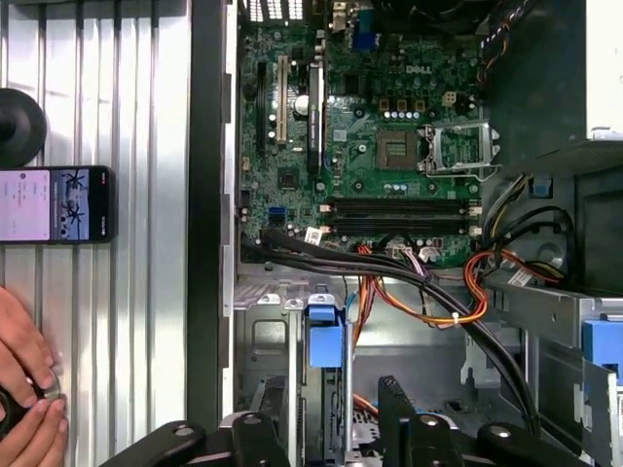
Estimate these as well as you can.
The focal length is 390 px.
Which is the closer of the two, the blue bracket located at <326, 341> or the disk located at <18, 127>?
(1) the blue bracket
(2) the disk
1
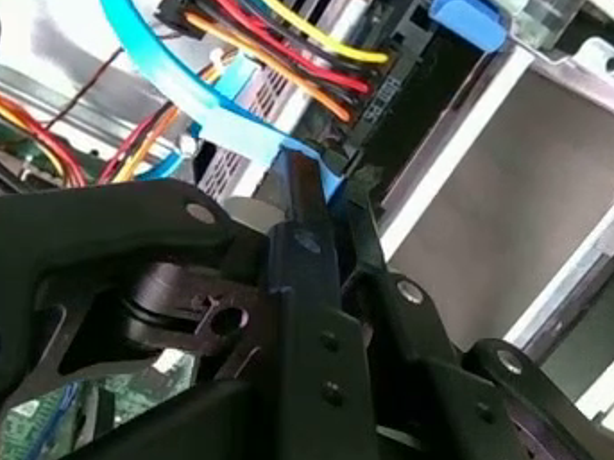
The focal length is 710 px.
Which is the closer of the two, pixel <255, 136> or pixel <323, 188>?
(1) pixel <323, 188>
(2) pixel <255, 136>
1
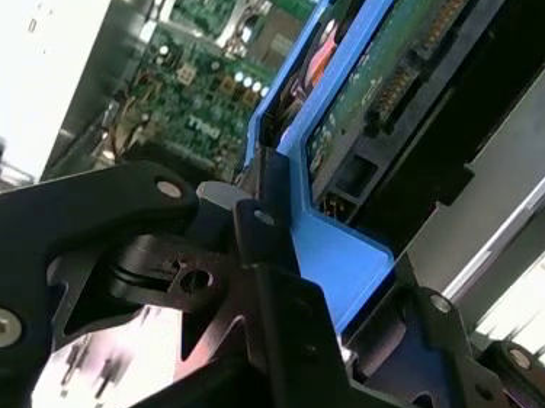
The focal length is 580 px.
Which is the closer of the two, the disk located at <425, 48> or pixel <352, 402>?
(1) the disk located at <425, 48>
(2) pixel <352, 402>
2
